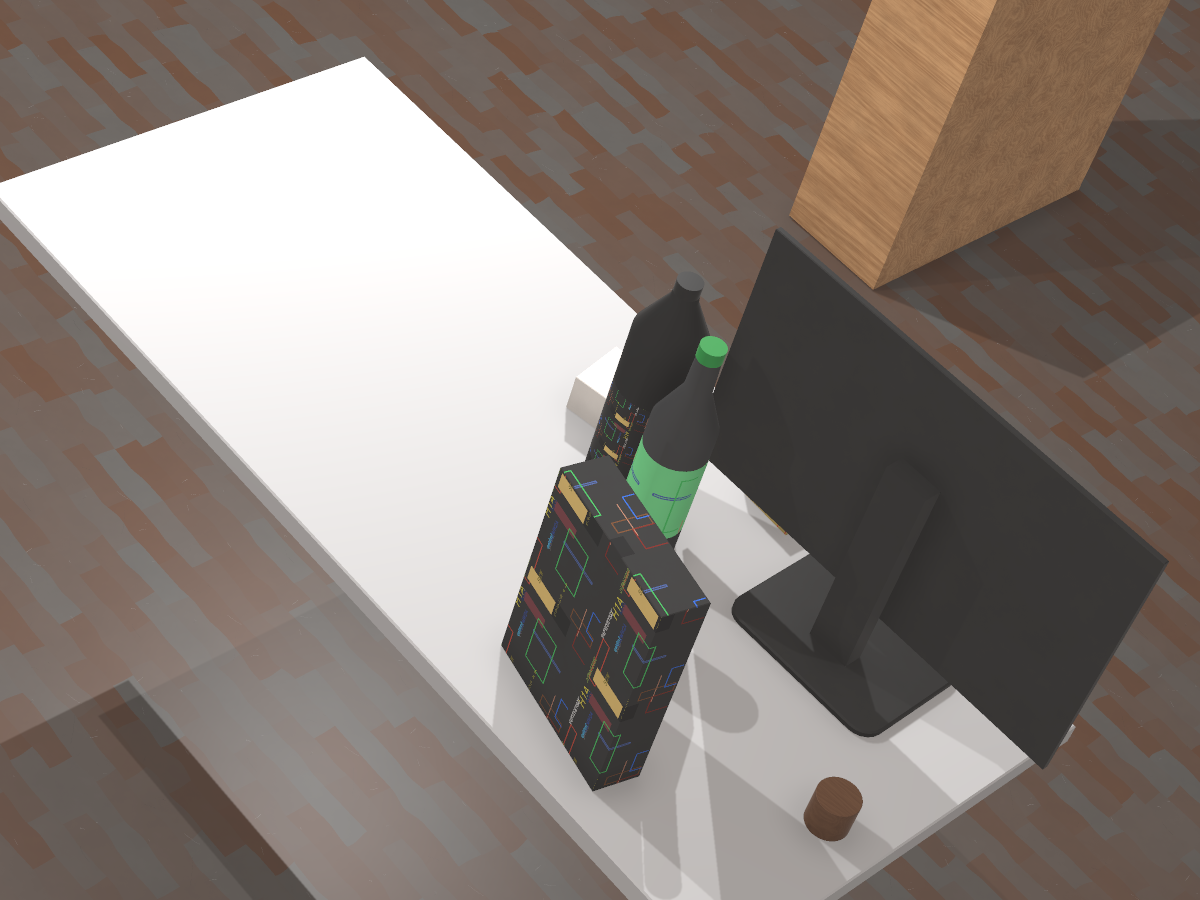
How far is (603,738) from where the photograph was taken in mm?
2607

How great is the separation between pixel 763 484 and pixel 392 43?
2.056 m

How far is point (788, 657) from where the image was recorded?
2829 mm

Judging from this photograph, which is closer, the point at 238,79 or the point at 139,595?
the point at 139,595

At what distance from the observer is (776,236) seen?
2.700m

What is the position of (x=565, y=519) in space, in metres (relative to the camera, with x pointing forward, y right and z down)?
(2.577, -0.034, 0.068)

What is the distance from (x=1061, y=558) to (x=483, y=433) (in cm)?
71.4

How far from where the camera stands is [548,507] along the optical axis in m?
2.602

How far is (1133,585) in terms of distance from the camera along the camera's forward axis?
2.527 m

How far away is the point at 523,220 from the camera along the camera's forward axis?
3239mm

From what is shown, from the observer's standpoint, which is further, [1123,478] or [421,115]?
[1123,478]

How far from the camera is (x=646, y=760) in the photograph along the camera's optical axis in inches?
106.18

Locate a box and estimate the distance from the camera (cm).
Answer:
(603,622), 255.6 cm

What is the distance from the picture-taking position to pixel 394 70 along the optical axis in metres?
4.637

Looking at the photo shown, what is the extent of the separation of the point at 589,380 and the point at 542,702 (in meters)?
0.450

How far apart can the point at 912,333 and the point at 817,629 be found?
5.593 feet

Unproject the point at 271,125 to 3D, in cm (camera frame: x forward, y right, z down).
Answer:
(324.9, -40.8, -40.3)

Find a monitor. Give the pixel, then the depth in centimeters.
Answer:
(912, 523), 267.7 centimeters

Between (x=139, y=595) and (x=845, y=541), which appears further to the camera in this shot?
(x=139, y=595)
